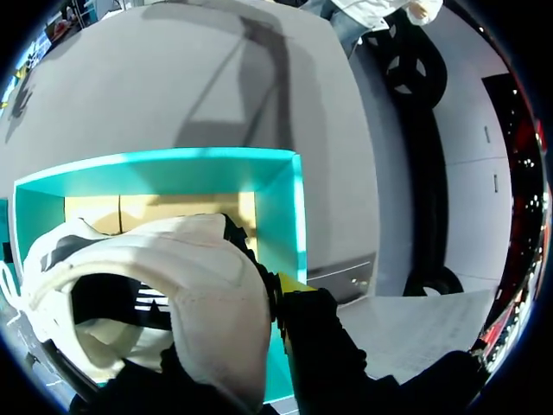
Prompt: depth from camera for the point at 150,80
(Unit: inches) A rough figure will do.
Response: 9 inches.

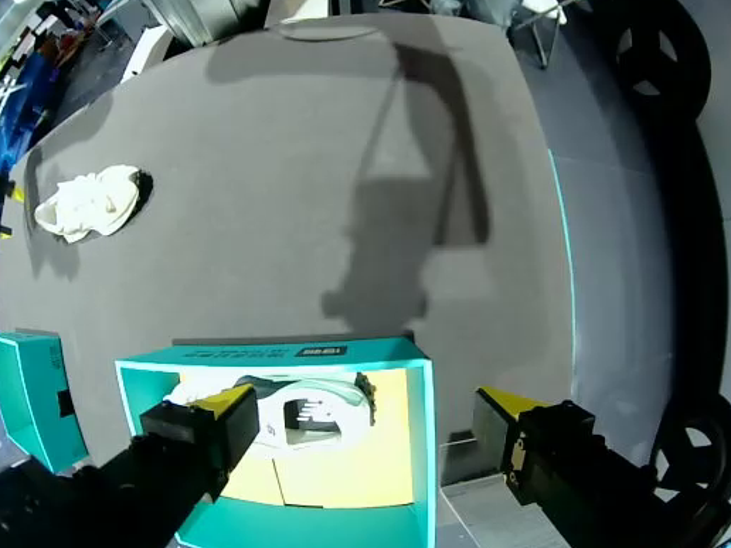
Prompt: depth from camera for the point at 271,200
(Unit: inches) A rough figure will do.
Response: 16 inches.

